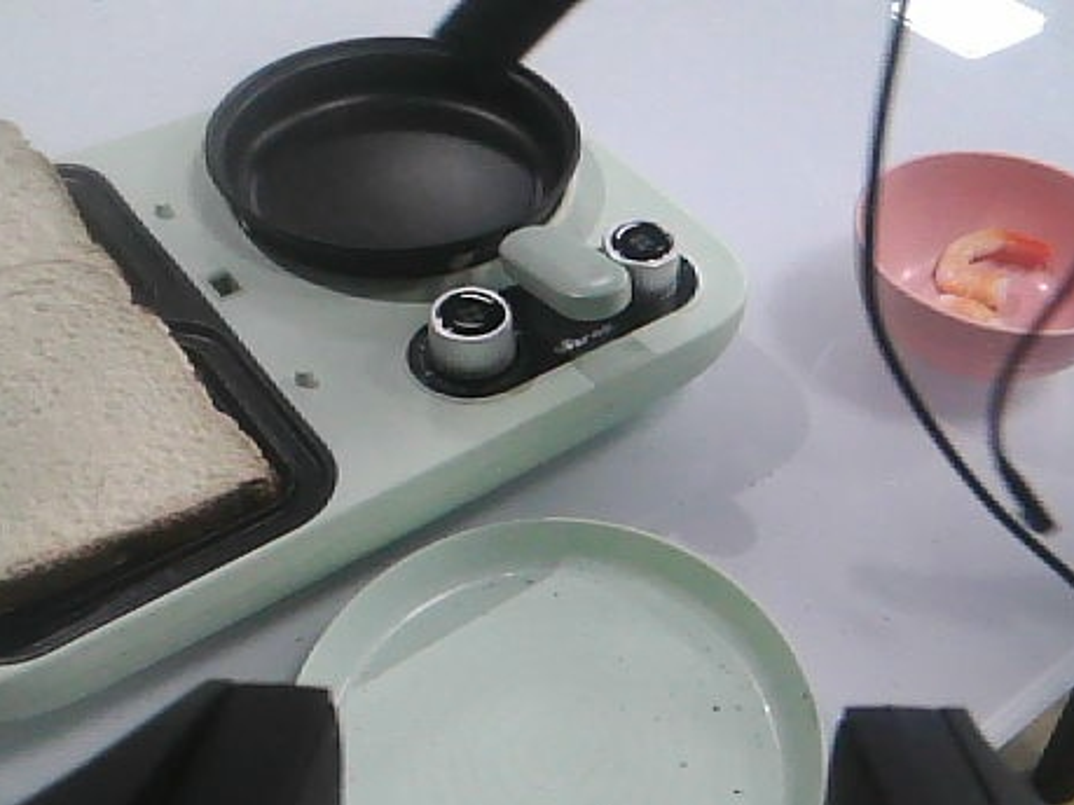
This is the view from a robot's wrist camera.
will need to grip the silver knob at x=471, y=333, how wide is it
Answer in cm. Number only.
3.2
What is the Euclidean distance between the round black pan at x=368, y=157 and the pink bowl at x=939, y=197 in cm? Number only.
27.8
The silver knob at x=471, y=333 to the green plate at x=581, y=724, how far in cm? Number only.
15.3
